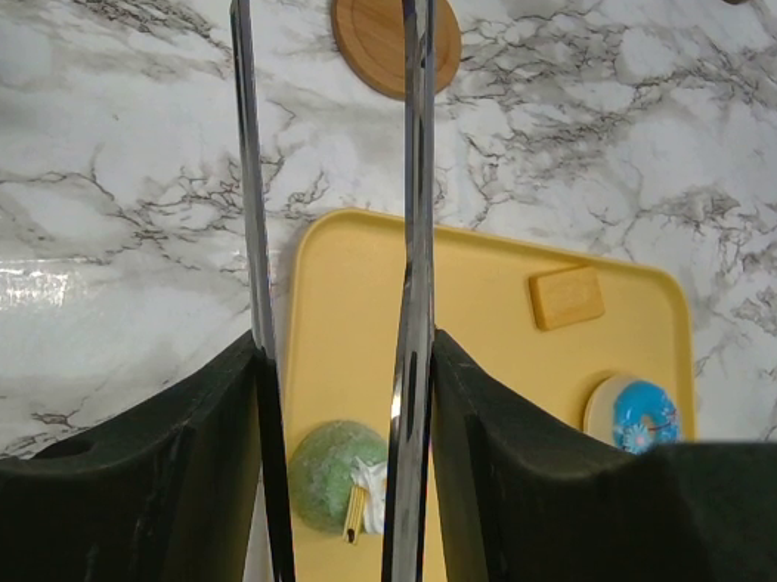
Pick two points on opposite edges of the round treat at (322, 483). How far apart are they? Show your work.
Real span ≈ 5.2 cm
Opposite edges: (301, 517), (359, 425)
Apparent span = sqrt((359 - 301)^2 + (517 - 425)^2) = 109 px
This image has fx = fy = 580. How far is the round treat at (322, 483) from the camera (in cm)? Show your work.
Distance = focal length * real span / apparent span = 580 * 5.2 / 109 = 27.7 cm
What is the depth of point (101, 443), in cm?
7.7
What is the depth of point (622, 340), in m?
0.406
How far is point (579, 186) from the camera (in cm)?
41.6
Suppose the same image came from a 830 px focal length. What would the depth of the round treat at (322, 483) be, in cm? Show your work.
Distance = focal length * real span / apparent span = 830 * 5.2 / 109 = 39.6 cm
